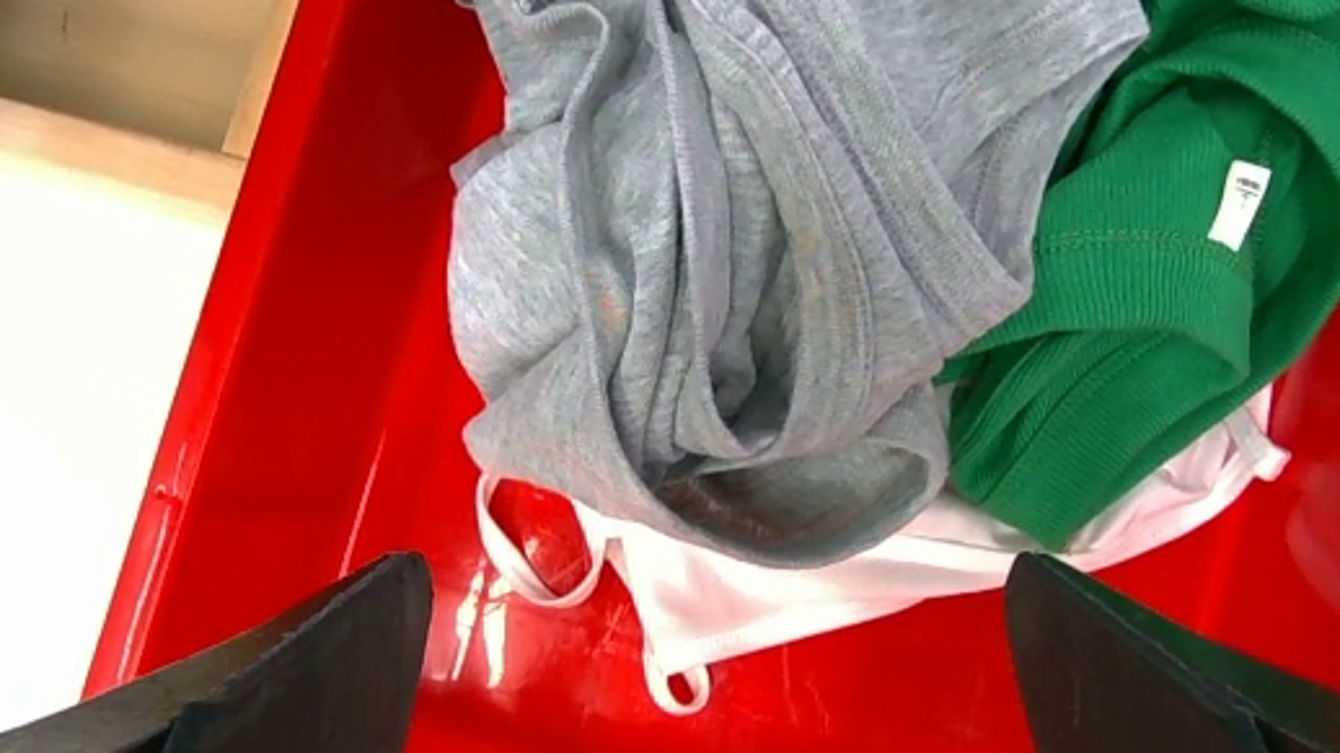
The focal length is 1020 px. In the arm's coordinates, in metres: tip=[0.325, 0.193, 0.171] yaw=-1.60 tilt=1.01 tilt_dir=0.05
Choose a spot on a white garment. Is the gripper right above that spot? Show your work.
White garment: pixel (712, 606)
Where the gripper would land: (781, 581)
Error right in the image ~ -0.021 m
Error up in the image ~ -0.007 m
Image right, in the arm's axes = (cos(yaw), sin(yaw)) = (cos(-1.60), sin(-1.60)) = (-0.029, -1.000)
Image up, in the arm's axes = (-sin(yaw), cos(yaw)) = (1.000, -0.029)
Move = error right * image right + error up * image up = -0.021 * (-0.029, -1.000) + (-0.007) * (1.000, -0.029) = (-0.006, 0.021) m
New position = tip + move = (0.325, 0.193) + (-0.006, 0.021) = (0.319, 0.214) m
Distance to move = sqrt((-0.006)**2 + 0.021**2) = 0.022 m
Lined up (within 0.02 m)? 0.022 >= 0.02, so no
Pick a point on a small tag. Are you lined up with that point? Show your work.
Small tag: pixel (1248, 179)
Where the gripper would land: (781, 581)
Error right in the image ~ 0.109 m
Error up in the image ~ 0.086 m
Image right, in the arm's axes = (cos(yaw), sin(yaw)) = (cos(-1.60), sin(-1.60)) = (-0.029, -1.000)
Image up, in the arm's axes = (-sin(yaw), cos(yaw)) = (1.000, -0.029)
Move = error right * image right + error up * image up = 0.109 * (-0.029, -1.000) + 0.086 * (1.000, -0.029) = (0.083, -0.111) m
New position = tip + move = (0.325, 0.193) + (0.083, -0.111) = (0.408, 0.082) m
Distance to move = sqrt(0.083**2 + (-0.111)**2) = 0.139 m
Lined up (within 0.02 m)? 0.139 >= 0.02, so no
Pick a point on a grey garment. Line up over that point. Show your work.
Grey garment: pixel (800, 50)
Where the gripper would land: (781, 581)
Error right in the image ~ 0.013 m
Error up in the image ~ 0.093 m
Image right, in the arm's axes = (cos(yaw), sin(yaw)) = (cos(-1.60), sin(-1.60)) = (-0.029, -1.000)
Image up, in the arm's axes = (-sin(yaw), cos(yaw)) = (1.000, -0.029)
Move = error right * image right + error up * image up = 0.013 * (-0.029, -1.000) + 0.093 * (1.000, -0.029) = (0.093, -0.016) m
New position = tip + move = (0.325, 0.193) + (0.093, -0.016) = (0.418, 0.177) m
Distance to move = sqrt(0.093**2 + (-0.016)**2) = 0.094 m
Already lined up (within 0.02 m)? 0.094 >= 0.02, so no
